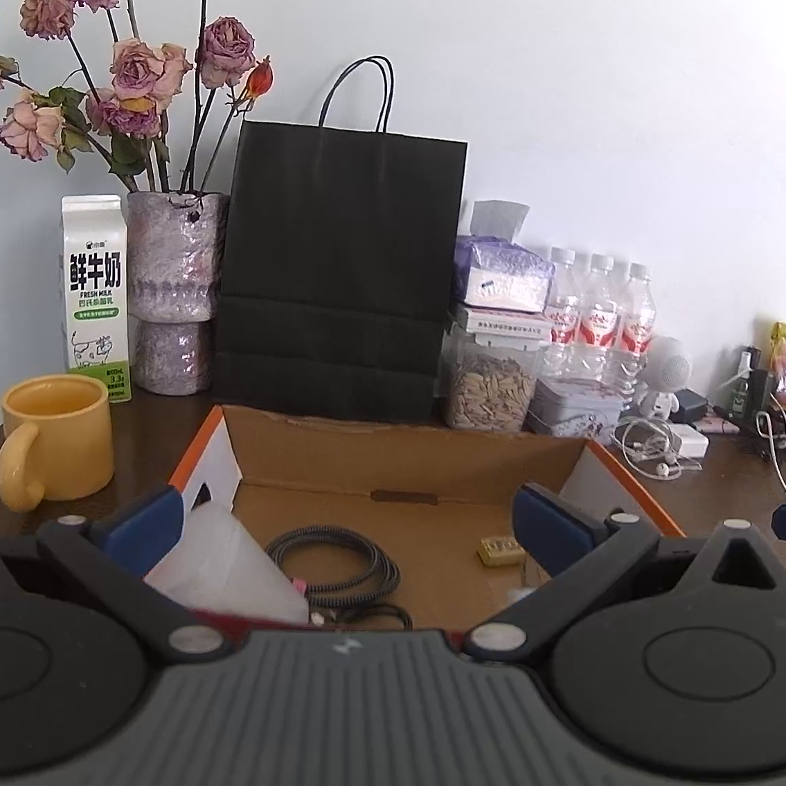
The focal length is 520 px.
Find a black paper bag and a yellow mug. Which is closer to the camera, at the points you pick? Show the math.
Black paper bag: at (342, 222), depth ~ 54.5 cm
Yellow mug: at (57, 450), depth ~ 34.6 cm
Comparison: 34.6 < 54.5
Closer to the camera: yellow mug
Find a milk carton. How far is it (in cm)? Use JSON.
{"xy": [95, 266], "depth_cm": 49.9}
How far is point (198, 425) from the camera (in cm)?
53.2
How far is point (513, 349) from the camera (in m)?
0.562
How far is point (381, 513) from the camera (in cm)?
41.1
